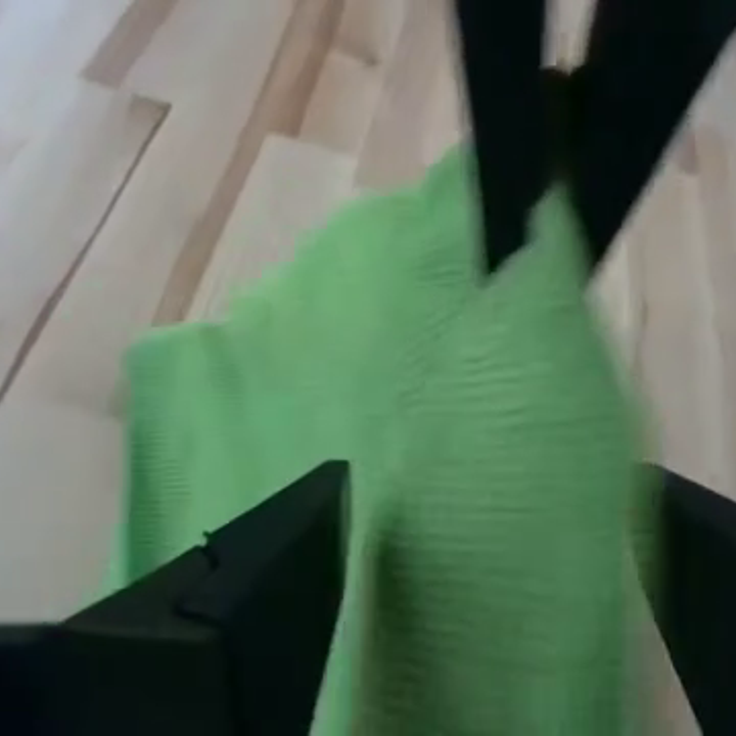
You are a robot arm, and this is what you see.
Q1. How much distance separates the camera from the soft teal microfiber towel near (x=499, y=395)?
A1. 0.09 metres

